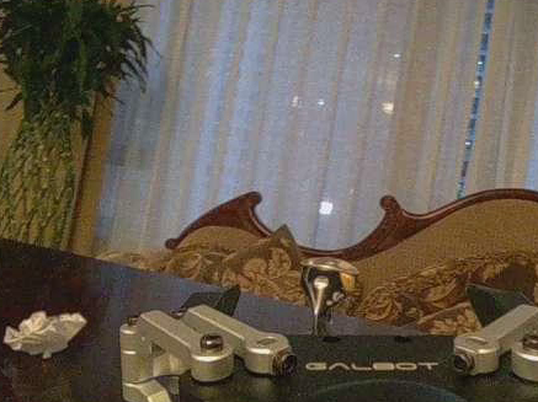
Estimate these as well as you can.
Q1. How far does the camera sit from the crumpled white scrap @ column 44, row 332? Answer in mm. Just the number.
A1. 360

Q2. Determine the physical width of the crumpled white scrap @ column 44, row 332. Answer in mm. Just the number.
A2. 34

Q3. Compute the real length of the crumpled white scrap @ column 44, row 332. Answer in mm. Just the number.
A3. 52

